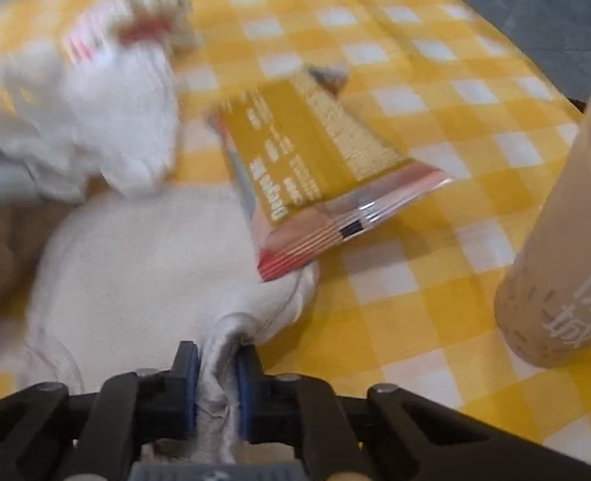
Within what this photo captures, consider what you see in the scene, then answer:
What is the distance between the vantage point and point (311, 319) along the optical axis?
7.59 inches

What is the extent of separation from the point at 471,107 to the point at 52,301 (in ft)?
0.897

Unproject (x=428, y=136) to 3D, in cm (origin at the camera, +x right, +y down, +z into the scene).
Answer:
(8.1, -6.2, 25.9)

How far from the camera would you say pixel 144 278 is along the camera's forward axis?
0.187m

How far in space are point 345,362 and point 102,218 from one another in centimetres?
13.0

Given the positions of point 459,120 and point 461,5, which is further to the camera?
point 461,5

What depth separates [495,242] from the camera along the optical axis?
8.64 inches

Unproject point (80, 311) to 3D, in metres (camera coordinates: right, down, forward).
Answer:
(-0.092, 0.031, 0.177)

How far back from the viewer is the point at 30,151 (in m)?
0.181

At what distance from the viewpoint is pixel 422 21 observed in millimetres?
340

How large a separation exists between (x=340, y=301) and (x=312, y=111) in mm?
87

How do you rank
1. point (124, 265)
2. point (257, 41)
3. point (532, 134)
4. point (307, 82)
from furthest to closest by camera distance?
1. point (257, 41)
2. point (532, 134)
3. point (307, 82)
4. point (124, 265)

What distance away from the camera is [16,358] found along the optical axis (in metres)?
0.172

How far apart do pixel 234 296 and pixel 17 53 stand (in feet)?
1.021

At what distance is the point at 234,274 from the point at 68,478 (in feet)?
0.448

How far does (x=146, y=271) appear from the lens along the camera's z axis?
0.190 m

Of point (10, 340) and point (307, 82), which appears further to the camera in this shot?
point (307, 82)

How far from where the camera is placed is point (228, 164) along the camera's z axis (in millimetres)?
238

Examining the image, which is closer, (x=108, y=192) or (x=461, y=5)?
(x=108, y=192)

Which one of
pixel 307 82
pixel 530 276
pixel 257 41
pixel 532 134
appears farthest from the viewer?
pixel 257 41

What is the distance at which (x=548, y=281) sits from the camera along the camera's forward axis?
150 mm

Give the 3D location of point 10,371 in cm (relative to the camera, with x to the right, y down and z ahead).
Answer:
(-12.7, 6.0, 16.8)

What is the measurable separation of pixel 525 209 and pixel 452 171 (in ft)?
0.157
